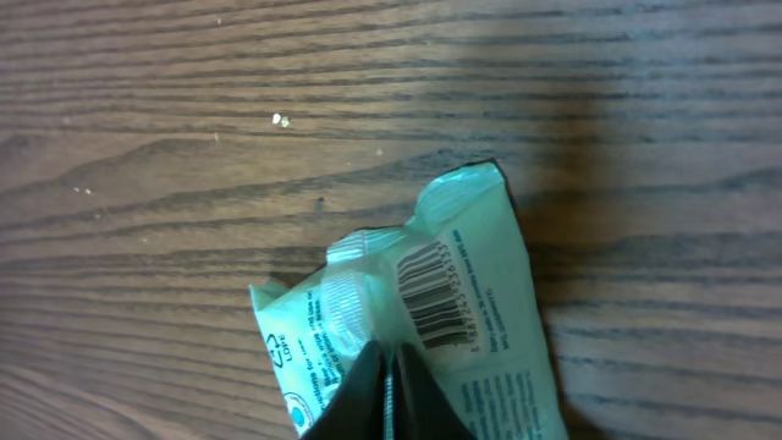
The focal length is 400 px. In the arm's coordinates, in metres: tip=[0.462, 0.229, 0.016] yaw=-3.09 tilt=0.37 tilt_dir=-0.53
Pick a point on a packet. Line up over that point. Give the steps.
Packet: pixel (489, 344)
Where the gripper would land: (413, 318)
Offset right in the image ≈ 0.022 m
Offset up in the image ≈ 0.007 m (as if seen from straight overhead; perspective puts the point's pixel below the landing spot)
Image right, in the arm's axes = (cos(yaw), sin(yaw)) = (cos(-3.09), sin(-3.09)) = (-0.999, -0.052)
Image up, in the arm's axes = (-sin(yaw), cos(yaw)) = (0.052, -0.999)
Move = offset right * image right + offset up * image up = 0.022 * (-0.999, -0.052) + 0.007 * (0.052, -0.999) = (-0.022, -0.008) m
Target = tip + move = (0.462, 0.229) + (-0.022, -0.008) = (0.440, 0.221) m
Distance to move = sqrt((-0.022)^2 + (-0.008)^2) = 0.023 m
Lined up already (within 0.02 m)? 0.023 >= 0.02, so no
